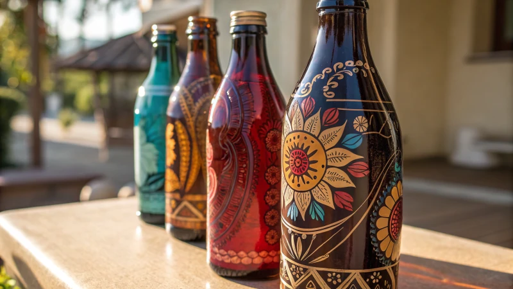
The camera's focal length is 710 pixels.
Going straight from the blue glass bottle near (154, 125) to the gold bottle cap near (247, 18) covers 22.3 cm.
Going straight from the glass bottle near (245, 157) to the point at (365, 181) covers 12.9 cm.
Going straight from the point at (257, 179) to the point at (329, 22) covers 15.8 cm.
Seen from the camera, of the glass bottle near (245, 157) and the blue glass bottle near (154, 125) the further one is the blue glass bottle.
